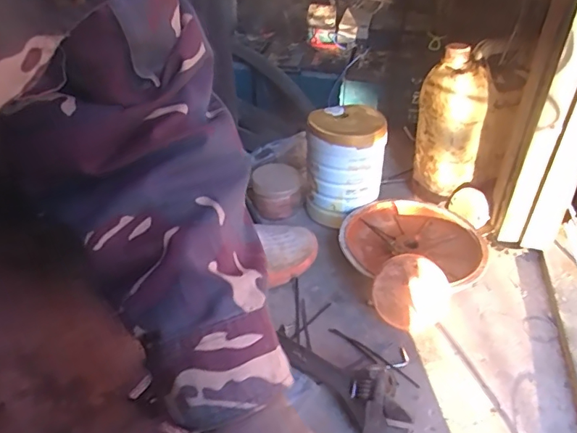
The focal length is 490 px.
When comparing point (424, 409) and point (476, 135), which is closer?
point (424, 409)

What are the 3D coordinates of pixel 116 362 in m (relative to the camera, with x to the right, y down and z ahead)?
(-0.211, 0.180, 0.618)

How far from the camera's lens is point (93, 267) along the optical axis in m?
0.36

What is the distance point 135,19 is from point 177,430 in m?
0.41

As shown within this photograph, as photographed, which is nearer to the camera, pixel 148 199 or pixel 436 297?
pixel 148 199

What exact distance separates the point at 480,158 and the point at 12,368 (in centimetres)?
75.3

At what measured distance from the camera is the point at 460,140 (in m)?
0.77

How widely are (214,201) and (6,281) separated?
1.873 feet

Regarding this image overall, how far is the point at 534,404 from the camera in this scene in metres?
0.57

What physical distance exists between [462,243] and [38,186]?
1.926 ft

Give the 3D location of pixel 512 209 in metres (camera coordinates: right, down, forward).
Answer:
(0.345, -0.011, 0.733)

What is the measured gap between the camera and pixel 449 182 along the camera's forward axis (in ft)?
2.67

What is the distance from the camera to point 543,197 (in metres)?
0.69

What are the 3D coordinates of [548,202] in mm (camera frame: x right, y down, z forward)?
(381, -20, 695)

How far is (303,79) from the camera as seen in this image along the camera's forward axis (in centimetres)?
105.9

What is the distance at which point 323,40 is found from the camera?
1.15 metres

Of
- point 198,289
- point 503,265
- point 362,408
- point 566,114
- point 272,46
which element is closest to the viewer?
point 198,289

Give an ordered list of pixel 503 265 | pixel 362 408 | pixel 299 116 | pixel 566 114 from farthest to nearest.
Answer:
pixel 299 116 → pixel 503 265 → pixel 566 114 → pixel 362 408

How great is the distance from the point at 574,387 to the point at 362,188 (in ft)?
1.28

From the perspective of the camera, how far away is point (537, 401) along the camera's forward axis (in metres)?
0.57

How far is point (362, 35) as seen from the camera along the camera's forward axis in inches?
44.88

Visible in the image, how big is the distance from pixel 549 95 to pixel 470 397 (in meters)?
0.39

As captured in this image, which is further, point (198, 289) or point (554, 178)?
point (554, 178)
